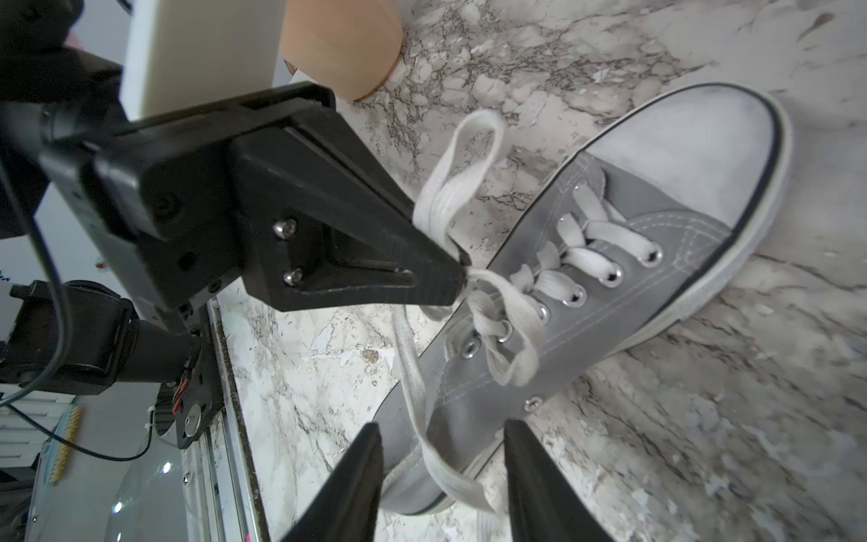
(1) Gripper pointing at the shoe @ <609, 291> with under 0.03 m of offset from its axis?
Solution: no
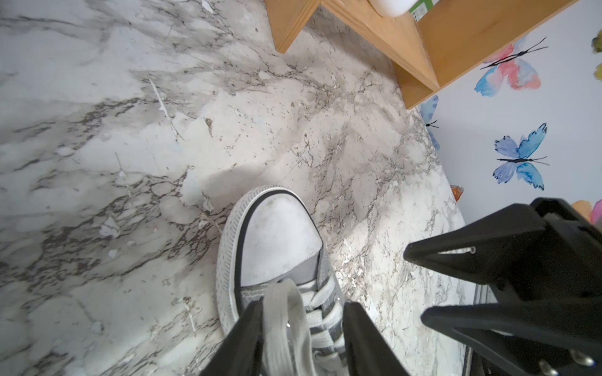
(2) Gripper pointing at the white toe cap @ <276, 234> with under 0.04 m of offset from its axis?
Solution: yes
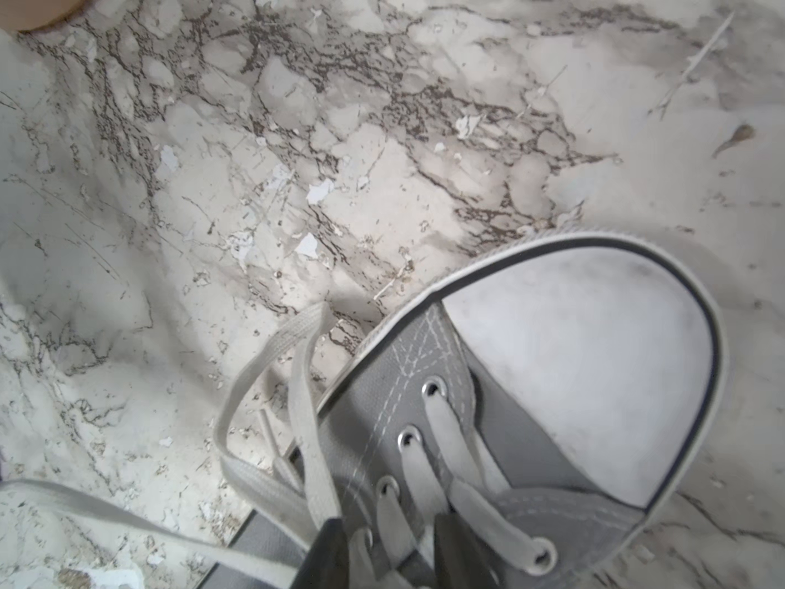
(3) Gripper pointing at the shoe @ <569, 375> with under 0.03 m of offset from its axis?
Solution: no
